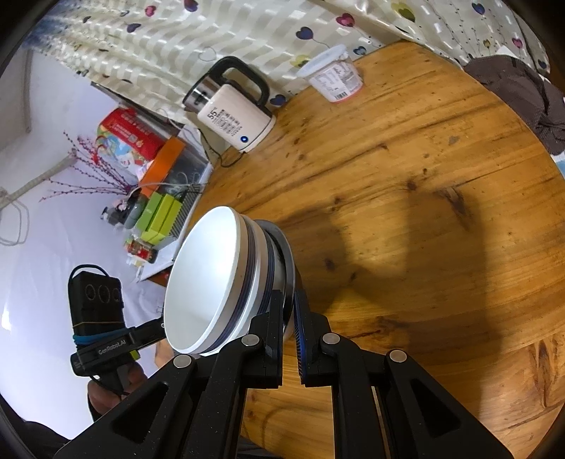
Input: How long would a straight line from the point at 183,220 to the point at 126,195 be (cm)? Use a full sentence.
Output: Taking depth into account, the point at 183,220 and the point at 126,195 are 55.4 centimetres apart.
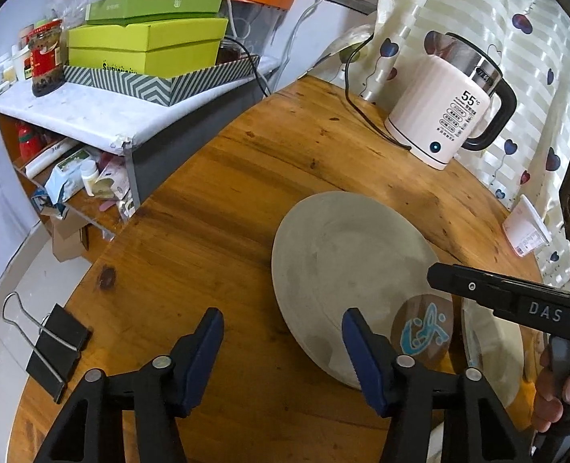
Input: How long would a straight line from the point at 224,111 to the point at 265,295 be (cm)? Use a full sentence.
Output: Taking depth into account, the point at 224,111 and the point at 265,295 are 35.2 centimetres apart.
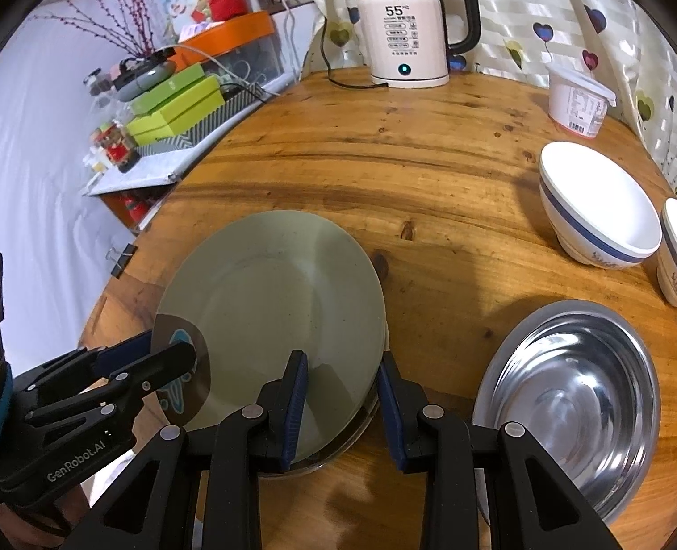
Input: How long would a straight line from the point at 161,179 to the point at 213,339 be (cm)? Use a full sentence.
Output: Taking depth into account, the point at 161,179 and the point at 213,339 are 40.8 centimetres apart.
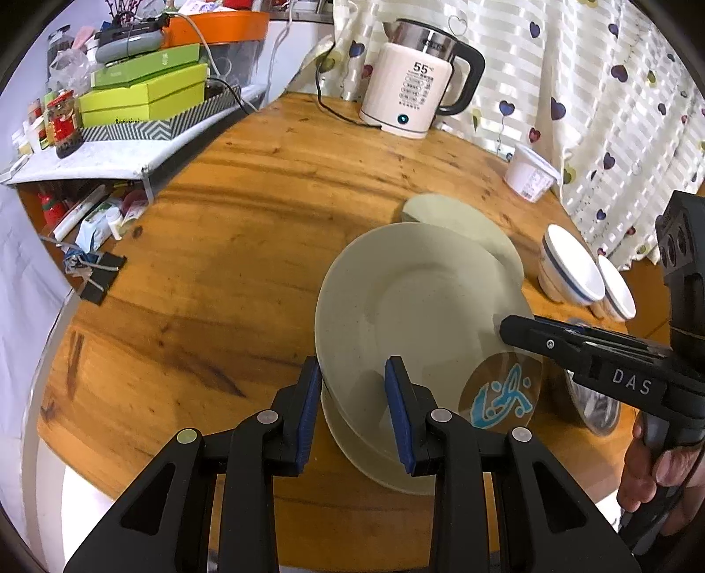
Input: How long would a straight line from the point at 165,400 to the point at 498,371 be (cm)? Use a full sentence.
Output: Taking depth into account, the point at 165,400 and the point at 498,371 are 20.9 centimetres apart.
